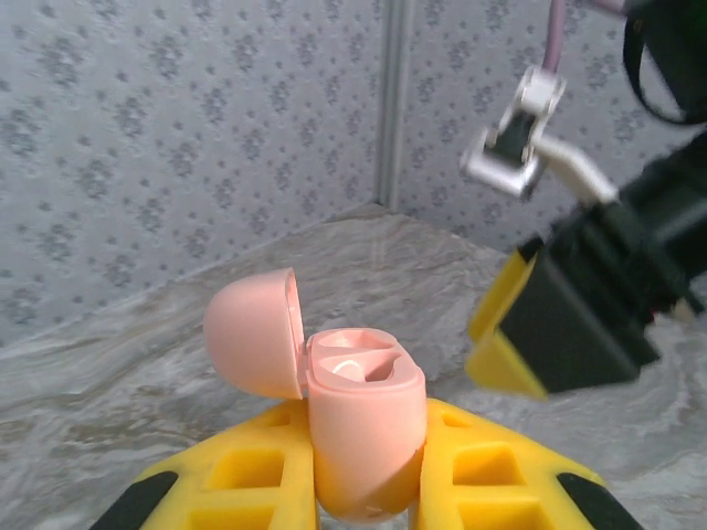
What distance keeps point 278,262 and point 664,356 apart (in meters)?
0.541

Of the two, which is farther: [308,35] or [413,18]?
[413,18]

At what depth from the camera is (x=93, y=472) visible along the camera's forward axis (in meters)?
0.371

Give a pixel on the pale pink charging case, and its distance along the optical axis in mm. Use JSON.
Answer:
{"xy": [365, 425], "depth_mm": 65}

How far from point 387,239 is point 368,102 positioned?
0.277 m

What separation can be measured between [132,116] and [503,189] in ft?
1.605

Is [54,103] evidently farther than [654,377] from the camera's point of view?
No

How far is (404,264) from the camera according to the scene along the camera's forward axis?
69.5cm

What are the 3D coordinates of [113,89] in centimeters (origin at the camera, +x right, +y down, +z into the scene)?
(-28.7, -20.6, 50.2)

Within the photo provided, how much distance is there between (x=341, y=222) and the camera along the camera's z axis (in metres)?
0.823

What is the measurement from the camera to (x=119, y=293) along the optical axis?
1.957ft

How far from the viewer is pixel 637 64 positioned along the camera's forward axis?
0.197 meters

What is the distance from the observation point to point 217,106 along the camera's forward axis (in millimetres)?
605

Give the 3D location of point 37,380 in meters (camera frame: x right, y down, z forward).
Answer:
(-0.343, 0.122, 0.457)

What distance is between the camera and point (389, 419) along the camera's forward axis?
0.215 feet

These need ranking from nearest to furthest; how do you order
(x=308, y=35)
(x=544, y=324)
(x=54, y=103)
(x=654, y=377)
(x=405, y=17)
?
1. (x=544, y=324)
2. (x=54, y=103)
3. (x=654, y=377)
4. (x=308, y=35)
5. (x=405, y=17)

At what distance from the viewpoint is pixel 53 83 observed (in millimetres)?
458

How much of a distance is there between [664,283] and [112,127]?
0.568 metres
